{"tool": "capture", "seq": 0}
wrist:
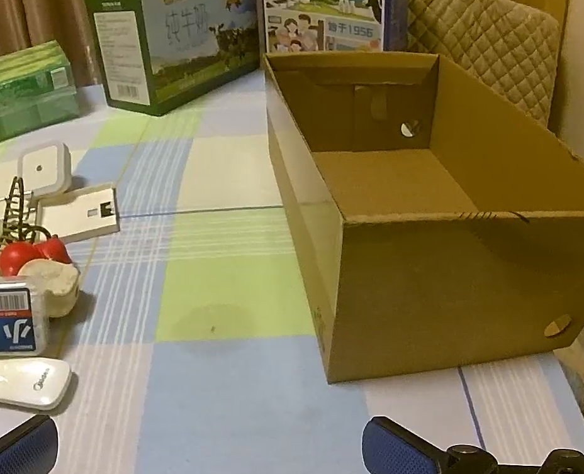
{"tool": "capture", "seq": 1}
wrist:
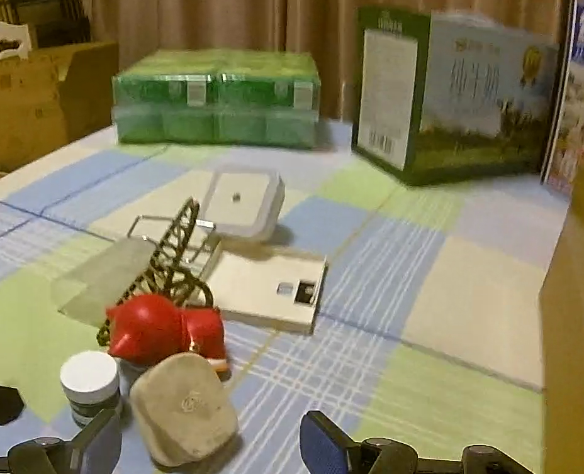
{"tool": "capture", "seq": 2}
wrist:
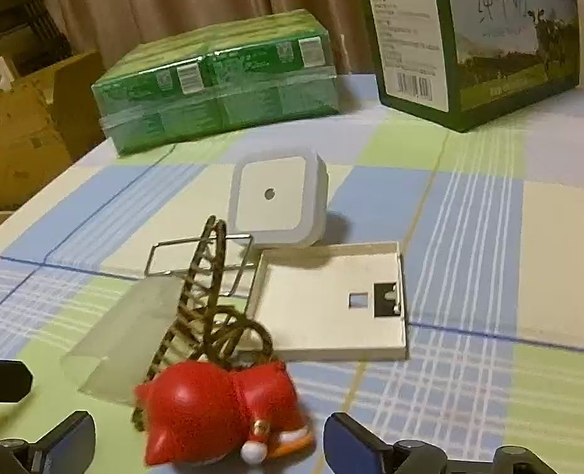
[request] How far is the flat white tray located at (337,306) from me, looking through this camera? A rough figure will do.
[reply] approximately 10 in
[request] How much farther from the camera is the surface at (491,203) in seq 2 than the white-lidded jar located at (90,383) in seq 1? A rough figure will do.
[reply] 5 in
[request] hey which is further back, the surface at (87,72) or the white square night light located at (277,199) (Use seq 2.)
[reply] the surface at (87,72)
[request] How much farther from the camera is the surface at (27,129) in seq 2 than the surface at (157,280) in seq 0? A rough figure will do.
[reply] 26 in
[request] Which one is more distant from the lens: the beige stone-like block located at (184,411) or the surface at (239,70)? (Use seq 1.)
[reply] the surface at (239,70)
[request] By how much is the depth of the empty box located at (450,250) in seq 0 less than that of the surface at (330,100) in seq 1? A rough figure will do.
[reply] 50 in
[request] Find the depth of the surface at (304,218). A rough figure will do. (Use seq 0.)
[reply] approximately 14 in
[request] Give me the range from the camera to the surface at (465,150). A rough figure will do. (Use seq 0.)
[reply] approximately 19 in
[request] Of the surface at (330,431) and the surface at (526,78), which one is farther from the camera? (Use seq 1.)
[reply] the surface at (526,78)
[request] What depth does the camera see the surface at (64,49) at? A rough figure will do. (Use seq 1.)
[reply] approximately 46 in
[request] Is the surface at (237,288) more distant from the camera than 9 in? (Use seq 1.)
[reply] yes
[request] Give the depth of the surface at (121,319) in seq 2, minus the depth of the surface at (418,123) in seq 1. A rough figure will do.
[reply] -9 in
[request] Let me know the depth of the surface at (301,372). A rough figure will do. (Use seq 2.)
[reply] approximately 9 in
